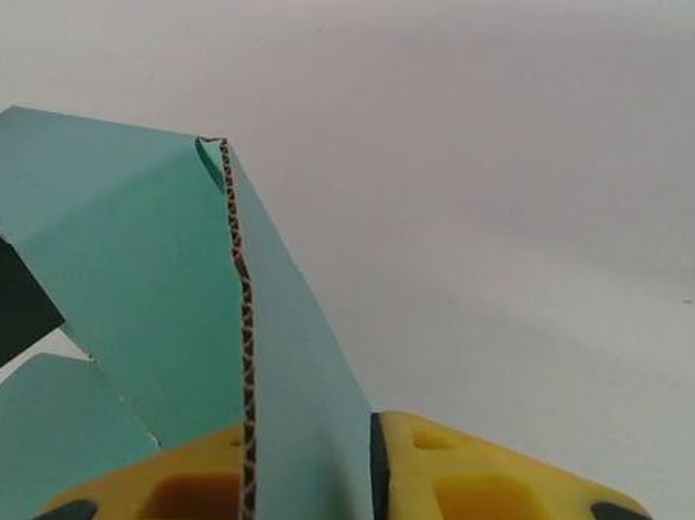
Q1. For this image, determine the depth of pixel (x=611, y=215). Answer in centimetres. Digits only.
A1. 30.8

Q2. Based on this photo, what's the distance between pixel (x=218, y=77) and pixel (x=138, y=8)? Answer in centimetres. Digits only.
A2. 12.1

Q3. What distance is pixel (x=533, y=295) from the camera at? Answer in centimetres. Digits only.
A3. 30.8

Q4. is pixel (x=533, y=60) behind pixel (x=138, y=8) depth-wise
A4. nope

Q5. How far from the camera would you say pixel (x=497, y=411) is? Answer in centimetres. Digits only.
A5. 29.6

